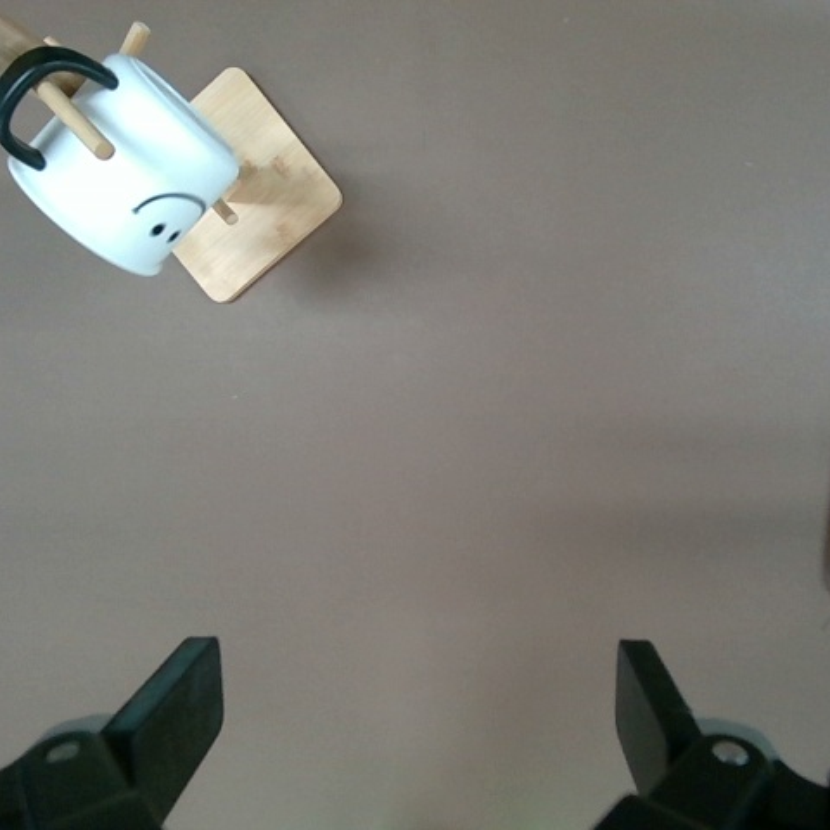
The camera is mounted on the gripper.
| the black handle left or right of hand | Left |
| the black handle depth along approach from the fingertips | 175 millimetres |
